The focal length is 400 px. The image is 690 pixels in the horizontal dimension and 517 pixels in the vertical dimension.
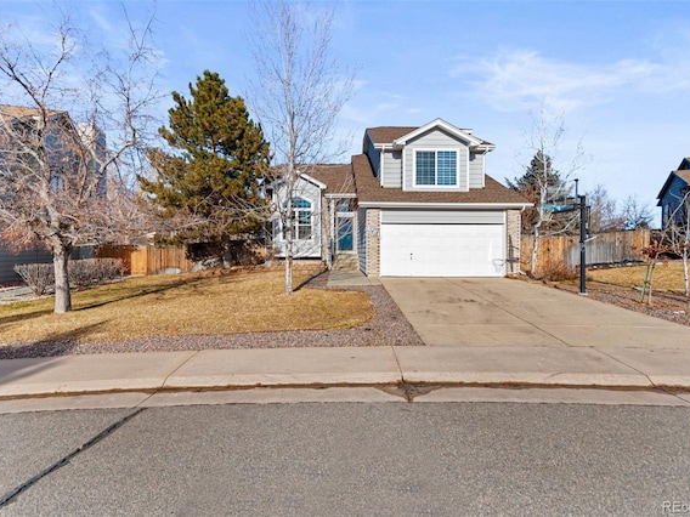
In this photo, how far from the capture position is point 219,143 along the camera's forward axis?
18.9 meters

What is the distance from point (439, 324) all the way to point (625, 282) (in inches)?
429

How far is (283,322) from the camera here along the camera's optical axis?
842 cm

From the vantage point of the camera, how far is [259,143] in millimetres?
19439

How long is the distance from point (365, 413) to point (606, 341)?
5002 millimetres

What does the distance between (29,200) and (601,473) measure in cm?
1210

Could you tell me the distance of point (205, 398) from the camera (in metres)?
4.78

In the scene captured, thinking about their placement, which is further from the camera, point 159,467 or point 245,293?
point 245,293

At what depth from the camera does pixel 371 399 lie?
4624mm

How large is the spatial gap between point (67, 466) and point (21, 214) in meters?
8.77

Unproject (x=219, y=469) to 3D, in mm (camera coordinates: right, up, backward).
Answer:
(-1013, -1700, -3250)

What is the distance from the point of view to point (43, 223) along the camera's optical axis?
1009 cm

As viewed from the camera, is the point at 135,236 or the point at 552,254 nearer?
the point at 135,236

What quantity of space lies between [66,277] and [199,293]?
12.3ft

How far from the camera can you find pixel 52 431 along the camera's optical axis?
4026 millimetres

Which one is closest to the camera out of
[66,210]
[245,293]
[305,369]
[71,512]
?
[71,512]

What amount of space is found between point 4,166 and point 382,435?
11.7 m

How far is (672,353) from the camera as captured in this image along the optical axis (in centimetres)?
609

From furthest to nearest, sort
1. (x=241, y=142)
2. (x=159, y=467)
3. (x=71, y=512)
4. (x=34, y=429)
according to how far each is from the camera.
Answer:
1. (x=241, y=142)
2. (x=34, y=429)
3. (x=159, y=467)
4. (x=71, y=512)

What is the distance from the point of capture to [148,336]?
752 centimetres

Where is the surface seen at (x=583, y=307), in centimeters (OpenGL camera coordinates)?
(586, -121, -971)

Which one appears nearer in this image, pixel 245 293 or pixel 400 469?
pixel 400 469

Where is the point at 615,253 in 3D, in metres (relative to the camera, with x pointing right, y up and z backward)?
(16.29, 0.33, -23.81)
